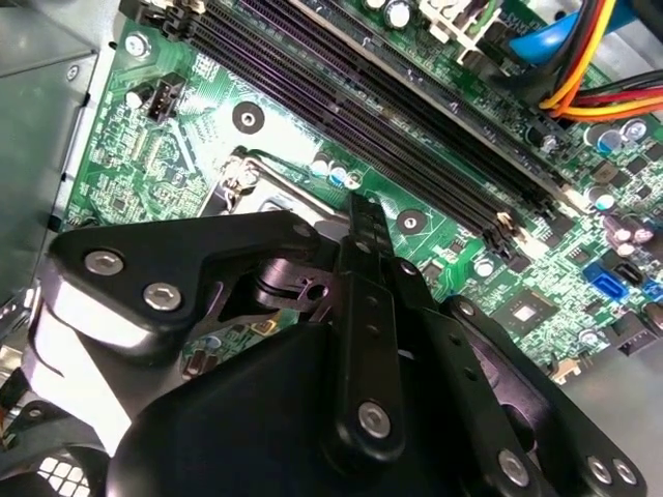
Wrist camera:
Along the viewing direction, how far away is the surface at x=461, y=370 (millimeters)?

85 mm

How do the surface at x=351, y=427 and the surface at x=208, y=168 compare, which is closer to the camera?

The surface at x=351, y=427

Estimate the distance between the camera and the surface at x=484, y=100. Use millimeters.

139 mm

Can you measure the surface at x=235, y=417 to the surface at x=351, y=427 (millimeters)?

17 mm

